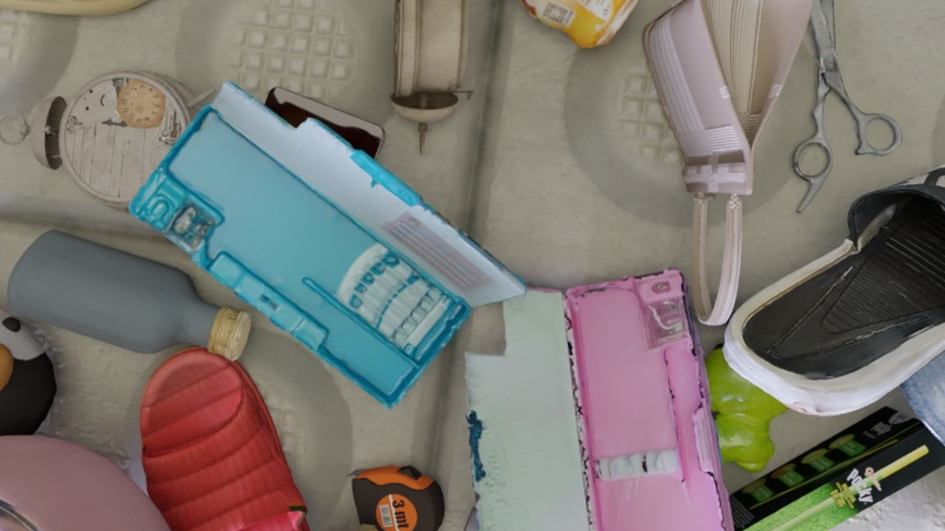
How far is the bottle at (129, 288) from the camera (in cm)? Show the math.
Endpoints: (13, 266), (247, 340)
True size ≈ 17.0 cm
Apparent size = √((247 - 13)² + (340 - 266)²) = 245 px
Focal length ≈ 1180 px
Distance = focal length · true size / apparent size = 1180 · 17.0 / 245 = 81.9 cm
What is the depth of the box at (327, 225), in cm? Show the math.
Endpoints: (182, 132), (450, 341)
True size ≈ 22.3 cm
Apparent size = √((450 - 182)² + (341 - 132)²) = 340 px
Distance = focal length · true size / apparent size = 1180 · 22.3 / 340 = 77.4 cm
